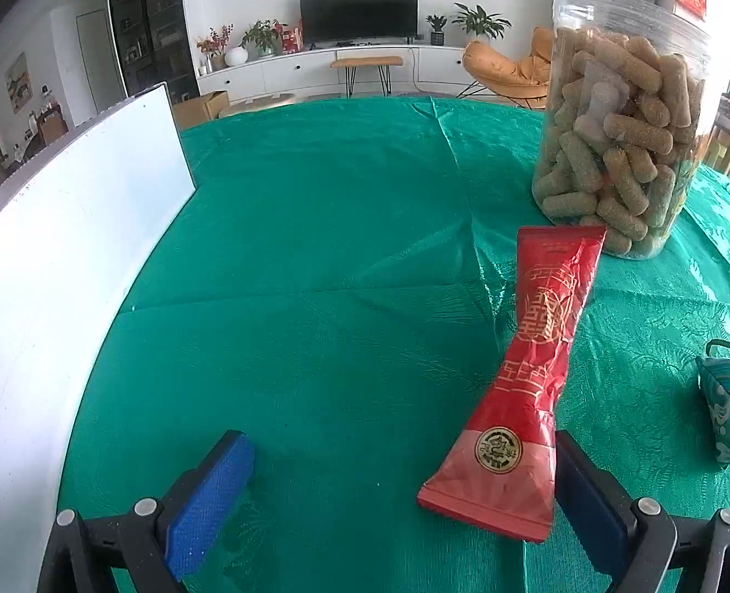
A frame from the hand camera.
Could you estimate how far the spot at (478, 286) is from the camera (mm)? ~153 mm
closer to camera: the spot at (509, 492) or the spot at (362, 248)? the spot at (509, 492)
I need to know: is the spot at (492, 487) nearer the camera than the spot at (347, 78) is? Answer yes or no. yes
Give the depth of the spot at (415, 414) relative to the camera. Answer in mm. ~114 mm
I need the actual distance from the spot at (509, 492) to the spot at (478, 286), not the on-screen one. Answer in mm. ~101 mm
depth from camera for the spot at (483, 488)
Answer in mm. ~75 mm
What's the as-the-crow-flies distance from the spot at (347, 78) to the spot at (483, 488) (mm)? ~2714 mm
